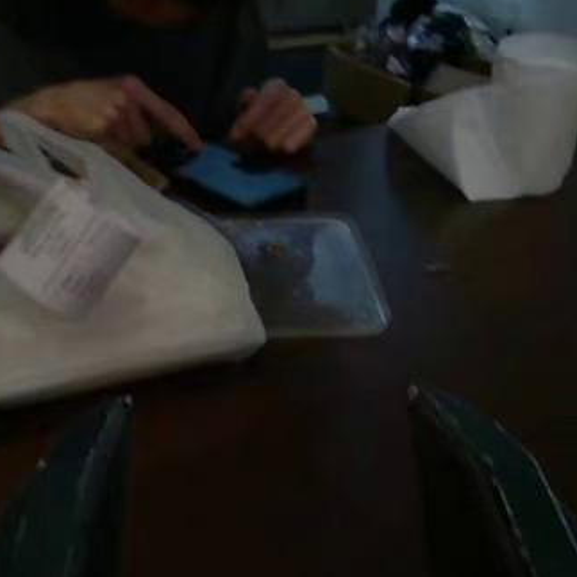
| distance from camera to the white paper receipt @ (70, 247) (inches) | 14.0 |
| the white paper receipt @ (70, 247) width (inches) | 2.1 |
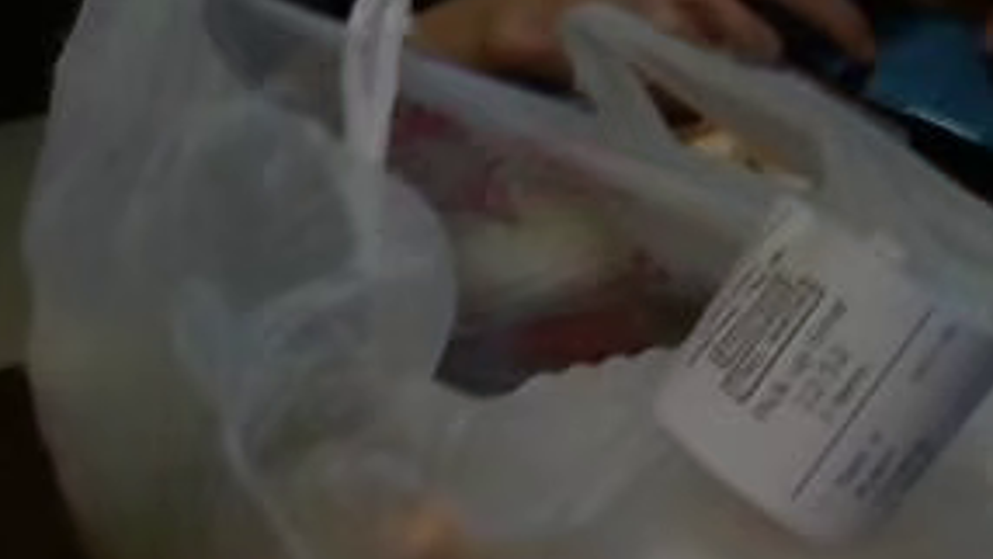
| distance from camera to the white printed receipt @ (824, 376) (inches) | 10.8 |
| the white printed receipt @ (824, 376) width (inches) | 2.2 |
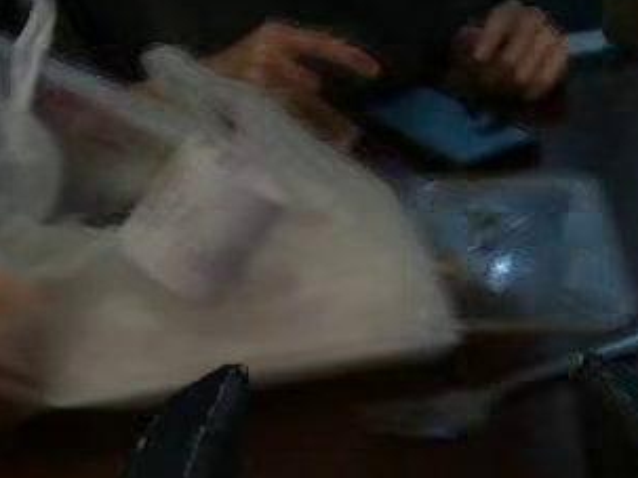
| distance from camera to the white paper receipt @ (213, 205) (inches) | 13.5 |
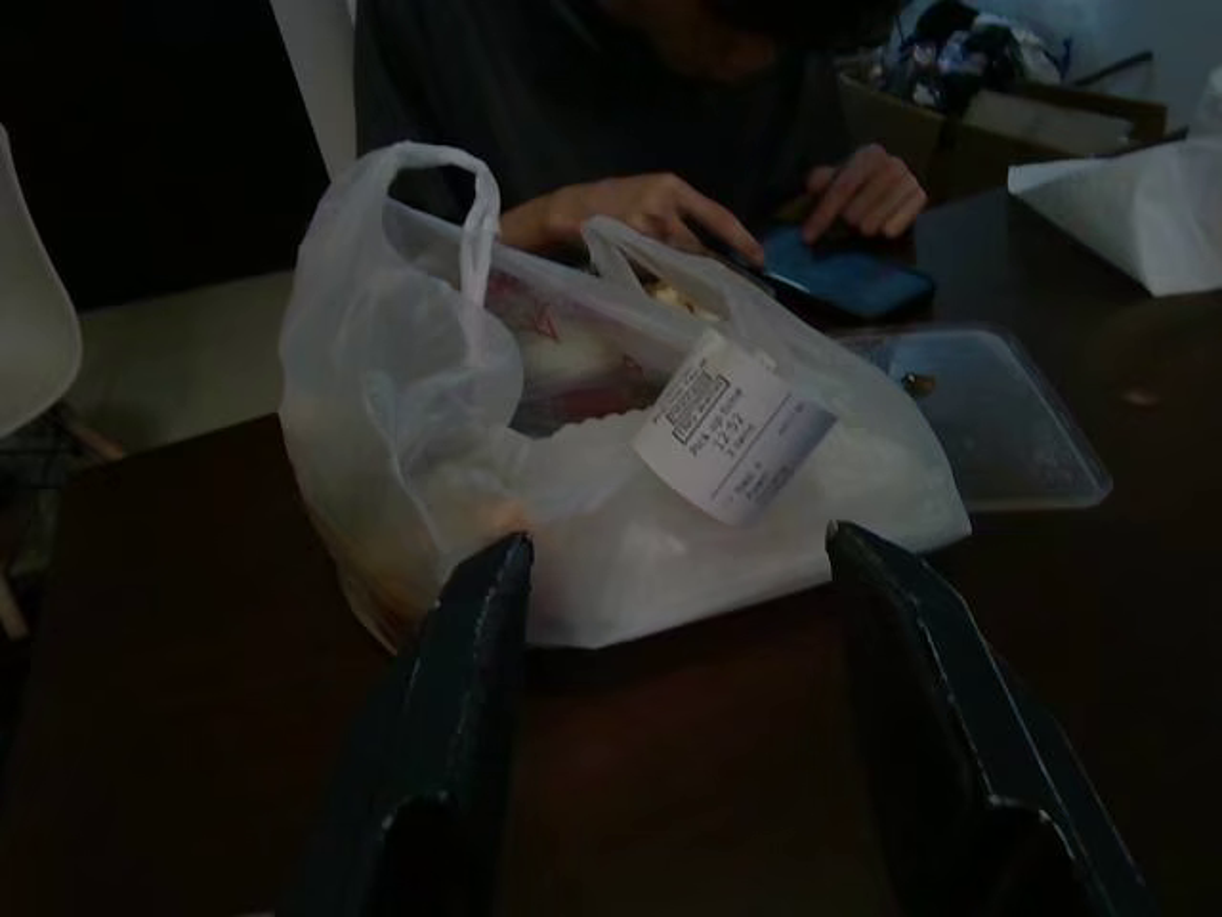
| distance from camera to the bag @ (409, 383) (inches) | 11.5 |
